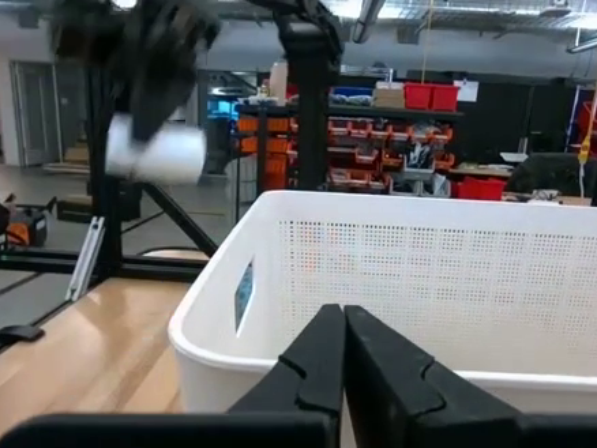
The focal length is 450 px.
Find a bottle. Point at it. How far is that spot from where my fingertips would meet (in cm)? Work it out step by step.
Where the fingertips would meet: at (339, 322), depth ≈ 10.9 cm
Bottle: at (161, 154), depth ≈ 34.6 cm
Forward = object depth - fingertip depth = 34.6 - 10.9 = 23.7 cm
Right of the fingertips ≈ -11.6 cm
Down from the fingertips ≈ -9.1 cm
Distance = sqrt(forward^2 + right^2 + down^2) = sqrt(23.7^2 + (-11.6)^2 + (-9.1)^2) = 27.9 cm
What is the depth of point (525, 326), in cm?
39.3
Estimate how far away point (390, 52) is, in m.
4.124
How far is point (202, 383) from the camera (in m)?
0.120
